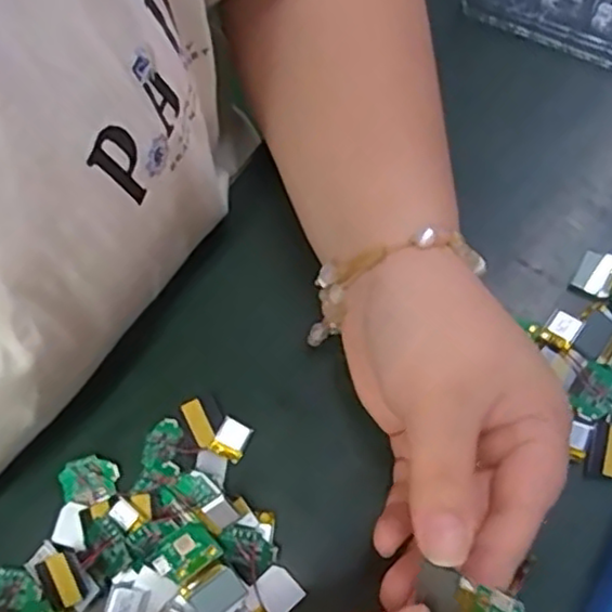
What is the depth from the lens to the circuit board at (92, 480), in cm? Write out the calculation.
Opposite edges: (57, 477), (120, 477)
Real size parallel to the image plane ≈ 2.8 cm
Size in the image = 120 − 57 = 63 px
Focal length ≈ 710 px
Depth = focal length × real size ÷ size in the image = 710 × 2.8 ÷ 63 = 31.6 cm
